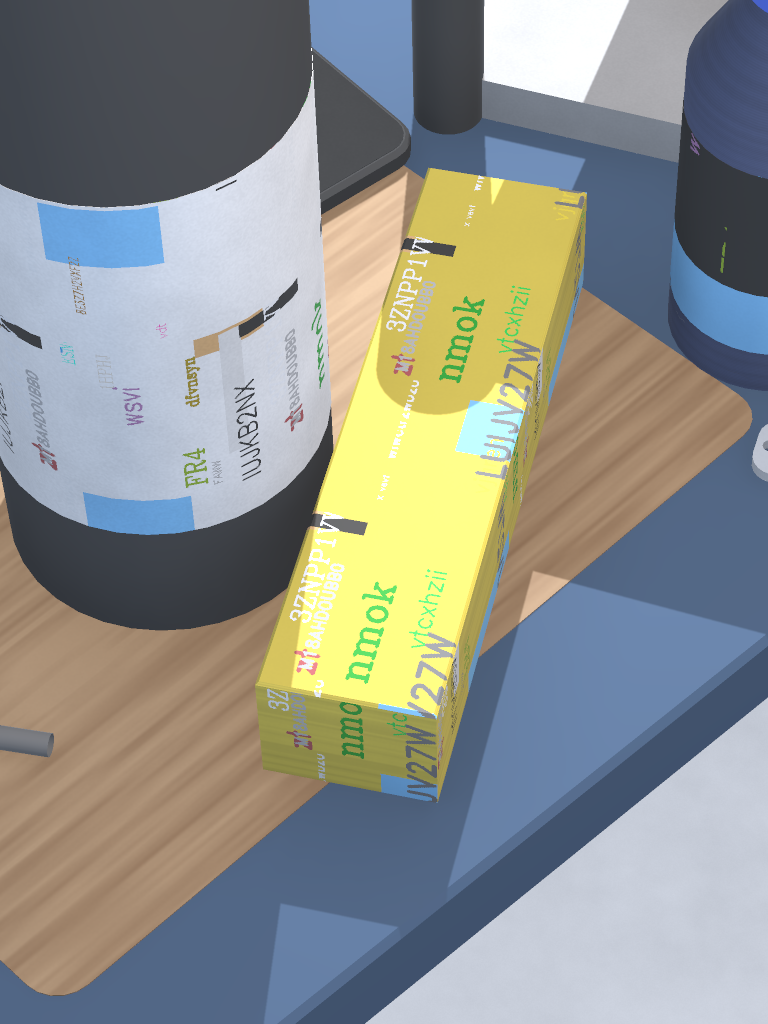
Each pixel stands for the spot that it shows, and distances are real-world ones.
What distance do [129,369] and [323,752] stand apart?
0.11 m

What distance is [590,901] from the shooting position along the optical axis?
1676 mm

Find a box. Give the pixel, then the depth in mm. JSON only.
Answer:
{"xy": [424, 489], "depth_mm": 753}

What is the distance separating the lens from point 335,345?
0.84 m

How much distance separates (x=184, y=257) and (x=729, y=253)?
17.9 centimetres

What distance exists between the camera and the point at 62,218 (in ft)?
2.16

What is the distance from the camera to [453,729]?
2.437ft

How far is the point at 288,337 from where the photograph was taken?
714 mm

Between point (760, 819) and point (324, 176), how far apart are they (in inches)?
36.03

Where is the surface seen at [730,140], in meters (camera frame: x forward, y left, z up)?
(0.756, -0.088, 0.094)

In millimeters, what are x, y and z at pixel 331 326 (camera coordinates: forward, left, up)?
(840, 15, 52)

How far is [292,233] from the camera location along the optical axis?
692 mm

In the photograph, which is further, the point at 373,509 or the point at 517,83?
the point at 517,83

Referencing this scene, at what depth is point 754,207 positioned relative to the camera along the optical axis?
2.522 feet

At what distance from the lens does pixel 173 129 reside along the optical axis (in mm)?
639

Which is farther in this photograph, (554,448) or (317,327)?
(554,448)

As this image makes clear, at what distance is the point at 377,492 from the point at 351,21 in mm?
223

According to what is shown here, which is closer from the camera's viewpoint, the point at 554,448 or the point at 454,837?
the point at 454,837
